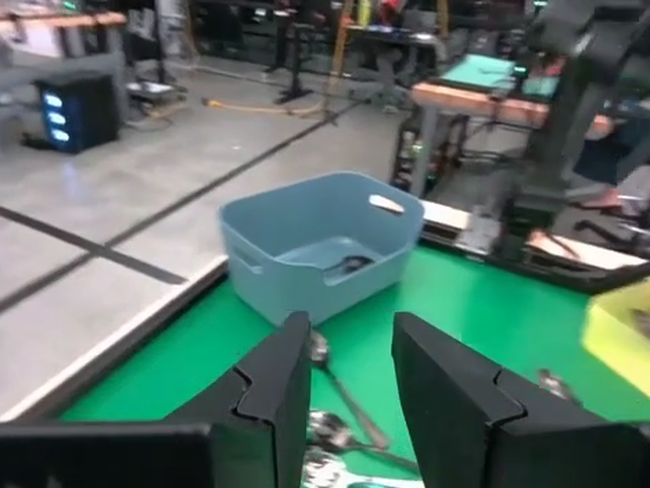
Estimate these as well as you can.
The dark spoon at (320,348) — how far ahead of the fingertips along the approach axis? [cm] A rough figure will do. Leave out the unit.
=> 36
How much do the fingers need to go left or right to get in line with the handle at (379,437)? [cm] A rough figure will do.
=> right by 6
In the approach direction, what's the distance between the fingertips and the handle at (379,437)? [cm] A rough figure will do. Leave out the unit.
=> 26
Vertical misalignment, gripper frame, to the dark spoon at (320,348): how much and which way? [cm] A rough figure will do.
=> down by 23
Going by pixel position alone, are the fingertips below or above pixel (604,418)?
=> above
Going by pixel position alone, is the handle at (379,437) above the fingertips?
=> no
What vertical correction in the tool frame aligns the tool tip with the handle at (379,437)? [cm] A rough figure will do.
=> down by 27
